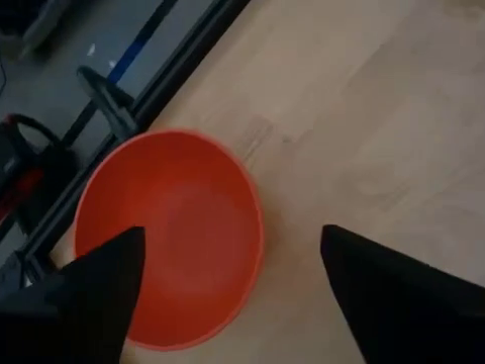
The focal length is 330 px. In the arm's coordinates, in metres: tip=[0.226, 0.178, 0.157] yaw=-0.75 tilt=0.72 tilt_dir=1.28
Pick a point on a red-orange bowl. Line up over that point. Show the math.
Red-orange bowl: pixel (171, 238)
Where the gripper would land: (291, 264)
Error right in the image ≈ -0.105 m
Error up in the image ≈ 0.026 m
Image right, in the arm's axes = (cos(yaw), sin(yaw)) = (cos(-0.75), sin(-0.75)) = (0.732, -0.682)
Image up, in the arm's axes = (-sin(yaw), cos(yaw)) = (0.682, 0.732)
Move = error right × image right + error up × image up = -0.105 × (0.732, -0.682) + 0.026 × (0.682, 0.732) = (-0.059, 0.091) m
Goal = tip + move = (0.226, 0.178) + (-0.059, 0.091) = (0.167, 0.269) m
Distance to move = √((-0.059)² + 0.091²) = 0.108 m
Lined up before moving (within 0.02 m)? 0.108 ≥ 0.02, so no
